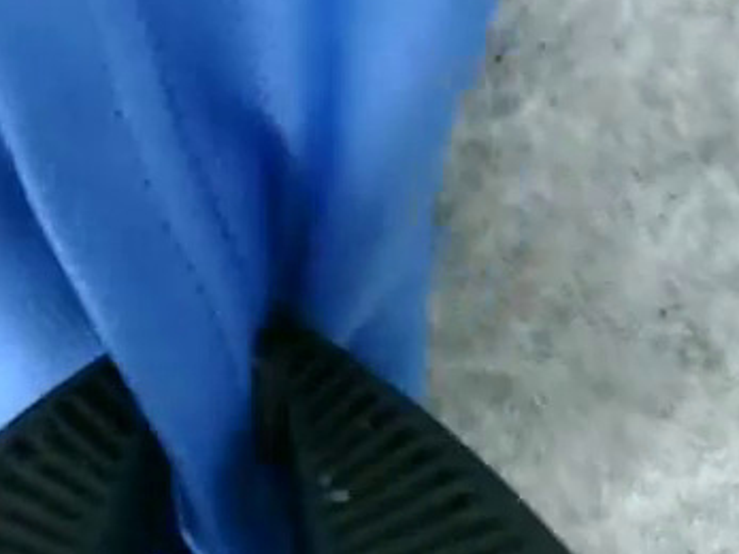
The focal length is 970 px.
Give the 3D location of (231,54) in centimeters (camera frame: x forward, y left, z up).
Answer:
(11.5, 1.7, 2.7)

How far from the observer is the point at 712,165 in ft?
0.418

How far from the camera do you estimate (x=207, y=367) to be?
121 mm

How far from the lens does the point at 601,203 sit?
5.10 inches

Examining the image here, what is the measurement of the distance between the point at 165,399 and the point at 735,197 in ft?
0.249

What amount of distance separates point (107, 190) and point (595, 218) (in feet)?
0.206

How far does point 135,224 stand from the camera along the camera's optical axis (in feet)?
0.380

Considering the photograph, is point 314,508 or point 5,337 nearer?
point 314,508

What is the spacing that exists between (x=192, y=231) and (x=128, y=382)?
0.065 feet

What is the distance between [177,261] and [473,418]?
4.9 centimetres

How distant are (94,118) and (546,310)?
0.065 m

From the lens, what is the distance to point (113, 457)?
0.101m

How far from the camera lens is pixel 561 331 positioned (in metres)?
0.136

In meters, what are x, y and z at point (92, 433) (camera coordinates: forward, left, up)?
(0.103, 0.030, -0.017)

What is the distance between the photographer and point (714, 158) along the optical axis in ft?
0.417

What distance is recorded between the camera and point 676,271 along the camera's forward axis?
0.132 metres

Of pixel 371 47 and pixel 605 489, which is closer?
pixel 371 47

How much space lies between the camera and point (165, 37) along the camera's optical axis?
113 millimetres

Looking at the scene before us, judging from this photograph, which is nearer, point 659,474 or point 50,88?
point 50,88

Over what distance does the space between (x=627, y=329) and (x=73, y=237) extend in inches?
2.90

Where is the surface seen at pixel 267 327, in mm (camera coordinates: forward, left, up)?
(125, 13, -6)
